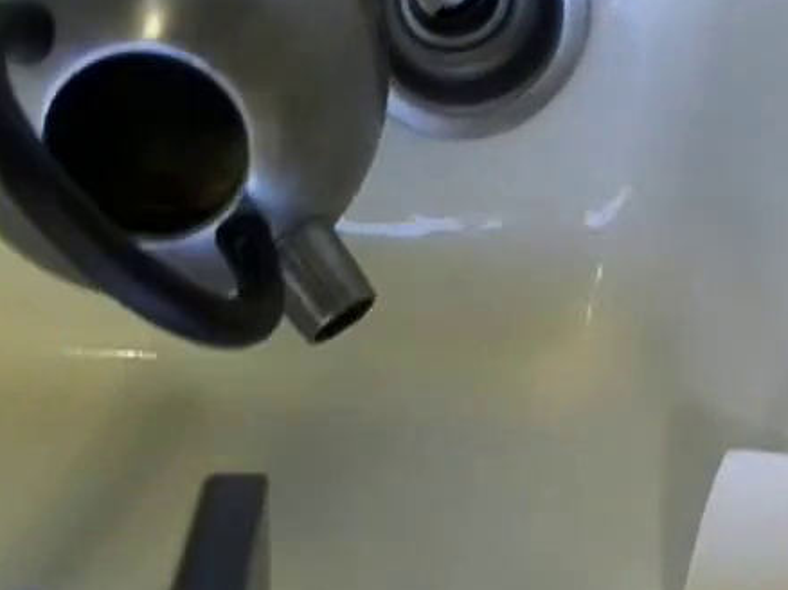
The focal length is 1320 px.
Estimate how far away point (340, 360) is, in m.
0.68
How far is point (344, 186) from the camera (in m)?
0.53
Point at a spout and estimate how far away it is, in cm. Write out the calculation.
Position in the image: (330, 295)
Edges: (288, 234), (345, 328)
Apparent size = sqrt((345 - 288)^2 + (328 - 234)^2) = 110 px
Physical size: about 4.3 cm
Depth = focal length * physical size / apparent size = 1320 * 4.3 / 110 = 51.6 cm
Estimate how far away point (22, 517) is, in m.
0.59
